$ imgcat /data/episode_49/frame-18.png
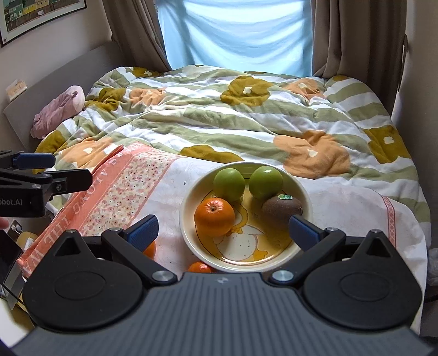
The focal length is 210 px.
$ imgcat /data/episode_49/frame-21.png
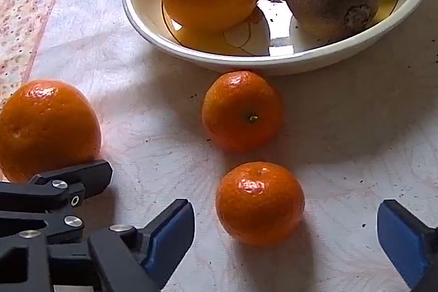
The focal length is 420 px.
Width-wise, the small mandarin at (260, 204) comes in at 0.037 meters.
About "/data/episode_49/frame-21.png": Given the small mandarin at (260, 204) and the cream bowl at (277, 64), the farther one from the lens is the cream bowl.
